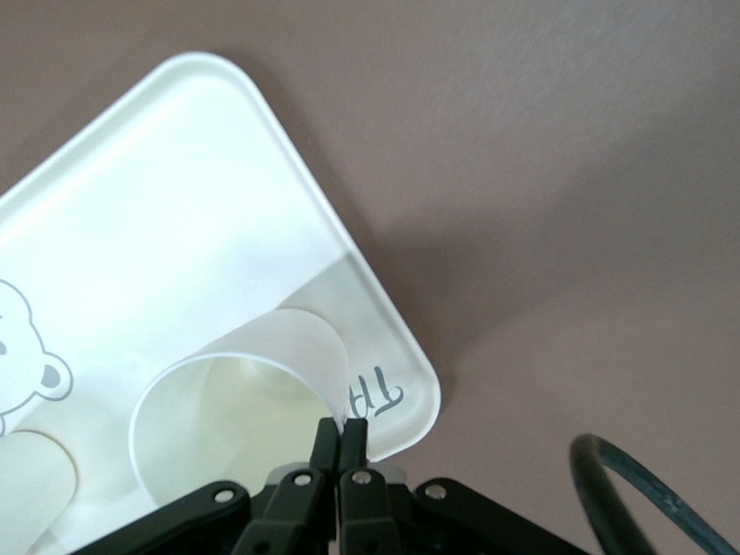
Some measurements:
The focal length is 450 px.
Question: Give me the depth of the surface at (362, 340). Answer in centimeters. Answer in JSON.
Answer: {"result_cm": 23.5}

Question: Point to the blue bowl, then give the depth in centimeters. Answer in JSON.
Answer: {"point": null, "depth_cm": null}

Question: Give me the depth of the surface at (569, 96). Answer in centimeters. Answer in JSON.
Answer: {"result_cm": 19.9}

